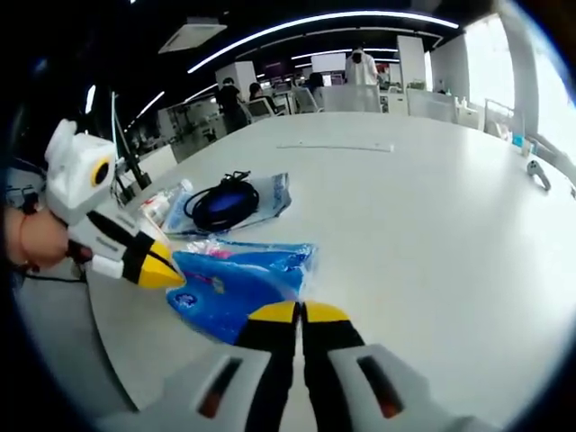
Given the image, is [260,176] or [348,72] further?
[348,72]

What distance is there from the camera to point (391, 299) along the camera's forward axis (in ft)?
0.437

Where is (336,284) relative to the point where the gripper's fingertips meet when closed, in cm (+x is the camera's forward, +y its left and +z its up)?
(2.9, -2.4, -0.3)

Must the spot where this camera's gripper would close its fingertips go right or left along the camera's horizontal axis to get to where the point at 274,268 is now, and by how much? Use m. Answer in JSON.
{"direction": "left", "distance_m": 0.029}

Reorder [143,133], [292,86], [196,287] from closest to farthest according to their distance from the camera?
[196,287], [292,86], [143,133]

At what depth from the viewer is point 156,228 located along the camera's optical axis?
19.8cm

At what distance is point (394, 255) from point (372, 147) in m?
0.314

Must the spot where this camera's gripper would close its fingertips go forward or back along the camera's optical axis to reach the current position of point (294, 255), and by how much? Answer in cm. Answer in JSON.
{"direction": "forward", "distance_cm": 3.9}

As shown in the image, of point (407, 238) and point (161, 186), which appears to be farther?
point (161, 186)

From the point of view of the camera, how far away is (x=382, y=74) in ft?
12.329

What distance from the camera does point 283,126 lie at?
28.63 inches

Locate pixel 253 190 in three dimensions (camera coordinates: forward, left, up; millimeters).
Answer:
(267, 62, 41)

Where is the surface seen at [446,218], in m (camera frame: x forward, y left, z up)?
(0.186, -0.194, 0.001)

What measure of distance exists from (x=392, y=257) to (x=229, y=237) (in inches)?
7.52

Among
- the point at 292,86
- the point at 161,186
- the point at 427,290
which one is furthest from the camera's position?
the point at 292,86

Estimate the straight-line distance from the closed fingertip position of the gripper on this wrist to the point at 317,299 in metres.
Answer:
0.025

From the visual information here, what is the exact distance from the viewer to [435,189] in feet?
0.773

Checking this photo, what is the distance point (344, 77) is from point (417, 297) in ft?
11.426

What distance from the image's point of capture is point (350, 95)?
45.48 inches

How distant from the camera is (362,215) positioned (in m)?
0.221

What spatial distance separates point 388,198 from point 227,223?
0.714ft

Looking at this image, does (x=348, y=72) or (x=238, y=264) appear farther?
(x=348, y=72)

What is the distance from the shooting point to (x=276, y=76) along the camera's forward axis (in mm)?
2882

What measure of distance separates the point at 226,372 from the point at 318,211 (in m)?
0.213

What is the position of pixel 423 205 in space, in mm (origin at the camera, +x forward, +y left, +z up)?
(213, -171, 18)

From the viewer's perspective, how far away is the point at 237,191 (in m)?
0.281

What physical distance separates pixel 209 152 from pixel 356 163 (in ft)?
1.856
